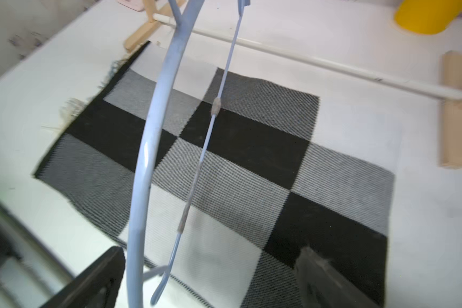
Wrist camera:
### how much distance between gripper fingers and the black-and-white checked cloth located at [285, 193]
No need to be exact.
0.16 meters, roughly.

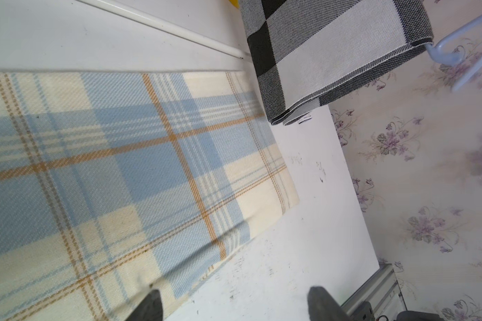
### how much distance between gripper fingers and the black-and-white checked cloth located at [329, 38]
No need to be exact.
0.36 meters, roughly.

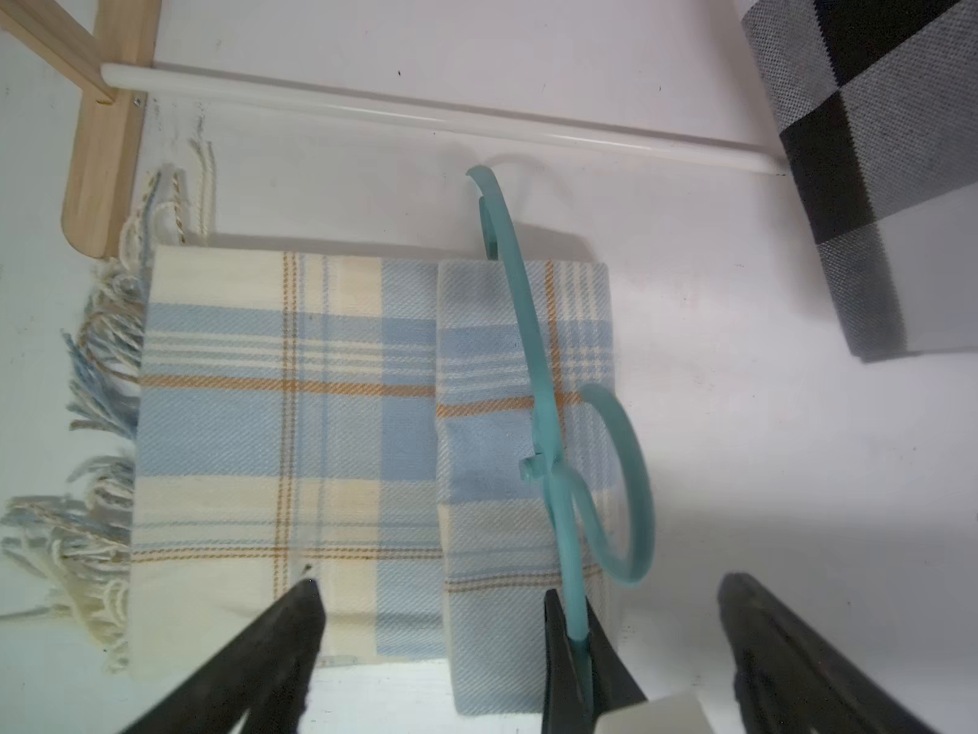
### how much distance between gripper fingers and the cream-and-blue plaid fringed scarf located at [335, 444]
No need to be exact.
0.22 meters, roughly.

